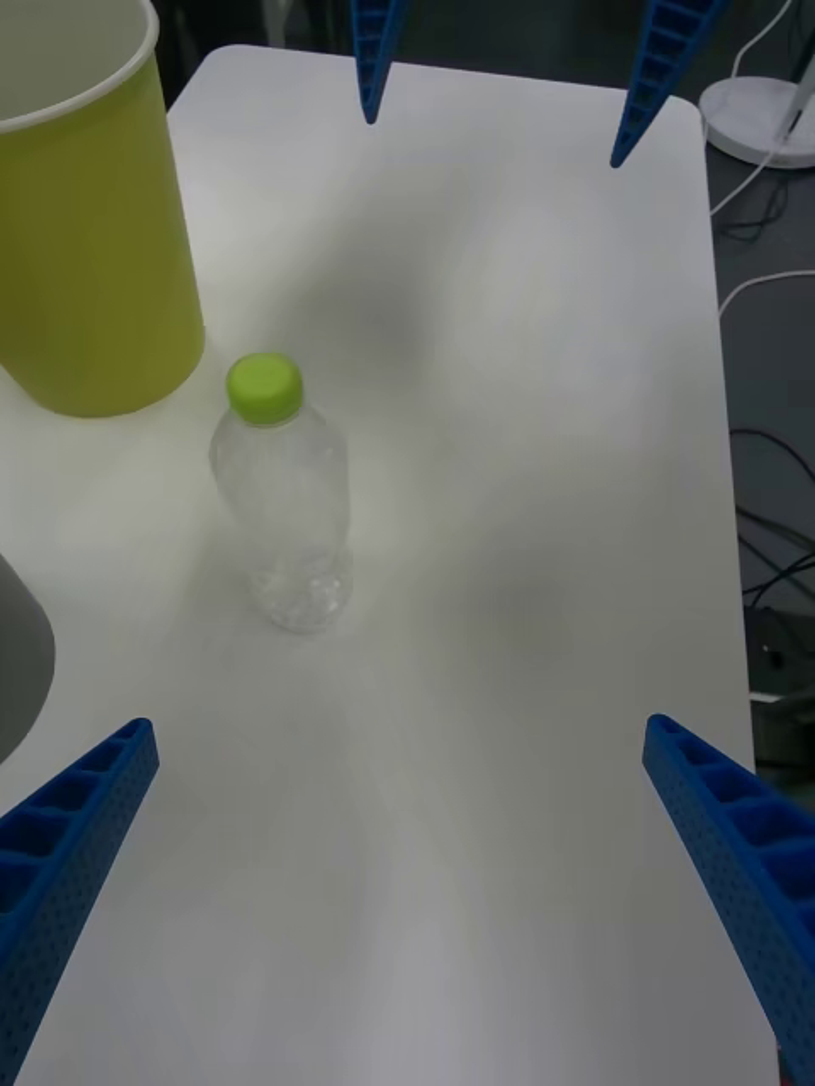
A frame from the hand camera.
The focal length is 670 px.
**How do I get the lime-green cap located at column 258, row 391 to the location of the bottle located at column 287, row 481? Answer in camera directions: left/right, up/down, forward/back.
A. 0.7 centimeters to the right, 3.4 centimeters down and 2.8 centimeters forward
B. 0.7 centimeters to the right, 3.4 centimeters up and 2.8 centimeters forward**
A

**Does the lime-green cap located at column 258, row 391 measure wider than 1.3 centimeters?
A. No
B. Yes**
B

